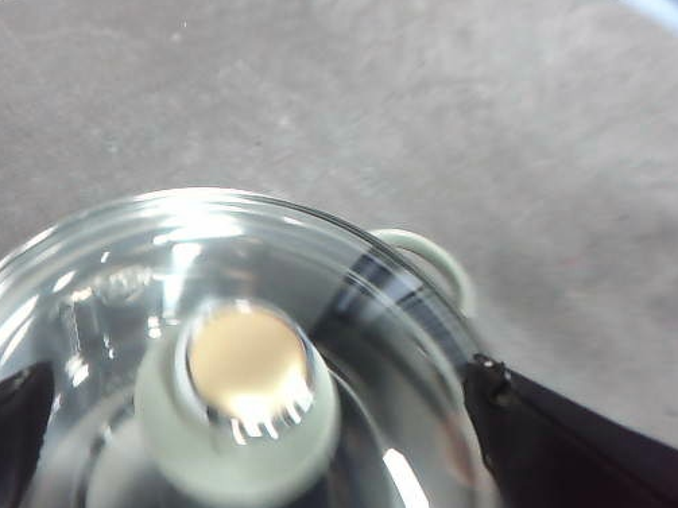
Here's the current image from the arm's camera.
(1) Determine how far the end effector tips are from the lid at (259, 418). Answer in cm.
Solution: ~6.2cm
